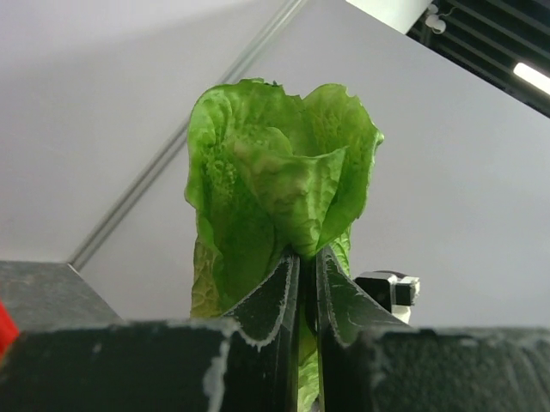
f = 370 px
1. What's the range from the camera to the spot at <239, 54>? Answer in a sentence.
I'd say 36.9 in.
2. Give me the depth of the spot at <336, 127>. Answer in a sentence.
It's roughly 5.4 in from the lens.
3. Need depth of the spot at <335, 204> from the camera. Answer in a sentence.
It's about 5.2 in away.
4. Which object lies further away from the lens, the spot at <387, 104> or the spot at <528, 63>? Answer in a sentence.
I think the spot at <528, 63>.
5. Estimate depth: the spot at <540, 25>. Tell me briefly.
Approximately 74.5 in.
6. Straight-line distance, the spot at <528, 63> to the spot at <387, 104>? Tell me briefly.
Approximately 76.7 in.
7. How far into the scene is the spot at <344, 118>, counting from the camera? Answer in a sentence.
It's about 5.4 in away.
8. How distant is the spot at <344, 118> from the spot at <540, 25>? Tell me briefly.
About 97.3 in apart.
